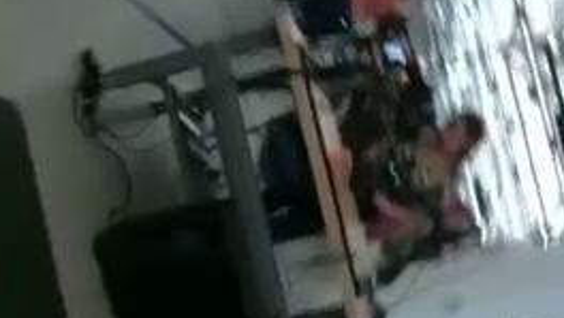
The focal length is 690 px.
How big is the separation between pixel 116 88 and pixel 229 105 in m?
0.460

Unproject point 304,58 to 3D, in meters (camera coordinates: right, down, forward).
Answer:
(0.101, -0.404, 2.902)

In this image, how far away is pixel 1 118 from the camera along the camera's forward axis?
2105 millimetres

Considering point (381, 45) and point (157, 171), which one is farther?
point (381, 45)

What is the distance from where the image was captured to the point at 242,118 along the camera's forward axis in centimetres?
284.8

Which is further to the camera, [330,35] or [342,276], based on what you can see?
[330,35]

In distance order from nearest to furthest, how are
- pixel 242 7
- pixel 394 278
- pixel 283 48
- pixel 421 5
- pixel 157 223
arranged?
1. pixel 157 223
2. pixel 283 48
3. pixel 394 278
4. pixel 421 5
5. pixel 242 7

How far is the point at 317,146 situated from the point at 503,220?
1.176m

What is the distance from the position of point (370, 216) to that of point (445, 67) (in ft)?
3.018

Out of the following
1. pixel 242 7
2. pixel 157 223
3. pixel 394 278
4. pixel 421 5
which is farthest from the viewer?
pixel 242 7

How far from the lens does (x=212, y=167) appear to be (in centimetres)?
312.2

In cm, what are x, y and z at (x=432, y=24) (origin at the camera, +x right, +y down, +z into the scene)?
(80.1, -70.2, 368.5)

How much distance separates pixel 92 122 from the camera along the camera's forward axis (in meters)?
2.679

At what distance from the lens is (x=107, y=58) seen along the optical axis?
294.5cm

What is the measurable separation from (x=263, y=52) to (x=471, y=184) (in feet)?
4.298

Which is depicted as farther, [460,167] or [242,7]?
[242,7]

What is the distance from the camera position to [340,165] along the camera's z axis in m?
3.139

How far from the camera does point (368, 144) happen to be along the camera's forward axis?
338.4cm

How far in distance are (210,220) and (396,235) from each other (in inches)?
42.04

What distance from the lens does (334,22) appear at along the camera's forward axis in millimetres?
3550

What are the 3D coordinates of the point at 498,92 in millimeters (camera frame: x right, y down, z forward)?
(1130, -342, 3562)

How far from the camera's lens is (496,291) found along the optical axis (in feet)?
11.148

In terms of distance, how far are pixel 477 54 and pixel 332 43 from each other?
78.5 cm
